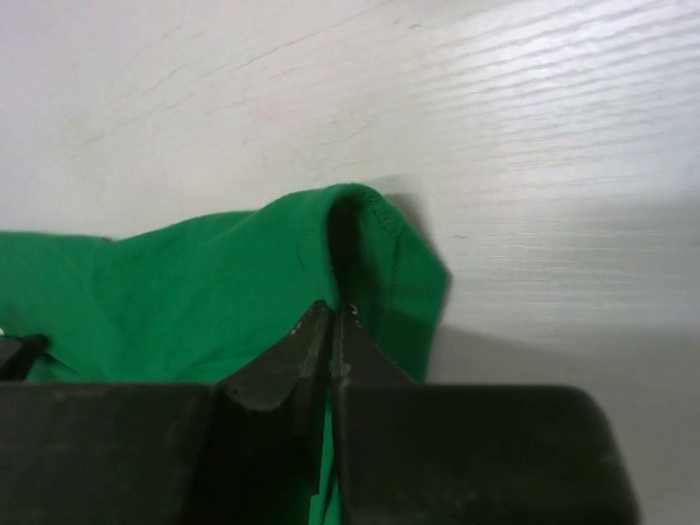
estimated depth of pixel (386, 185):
15 centimeters
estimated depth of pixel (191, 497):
3 centimeters
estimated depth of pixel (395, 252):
13 centimeters
